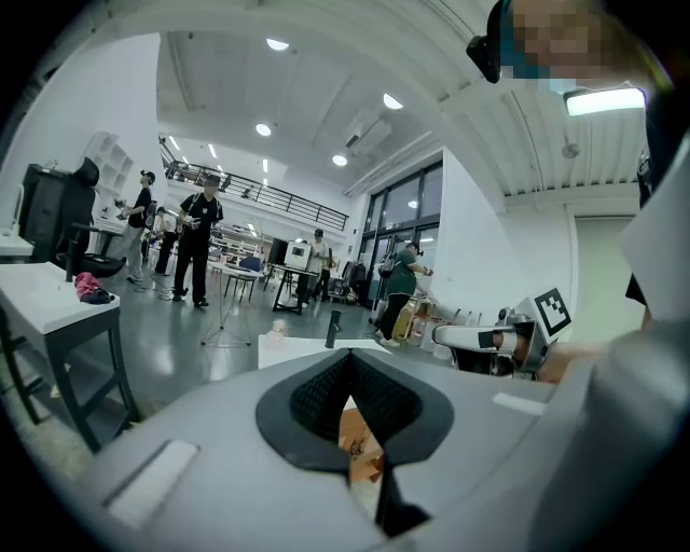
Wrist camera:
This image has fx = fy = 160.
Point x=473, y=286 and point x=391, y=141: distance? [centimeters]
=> It's about 465.4 cm.
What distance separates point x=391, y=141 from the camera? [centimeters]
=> Depth: 405.4 cm.
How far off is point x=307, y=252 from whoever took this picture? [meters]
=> About 2.605 m from the camera.
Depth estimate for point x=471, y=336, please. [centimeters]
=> Looks like 16.7 cm.
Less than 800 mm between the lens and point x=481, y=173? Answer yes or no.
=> No
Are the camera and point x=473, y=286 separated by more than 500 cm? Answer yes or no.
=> No
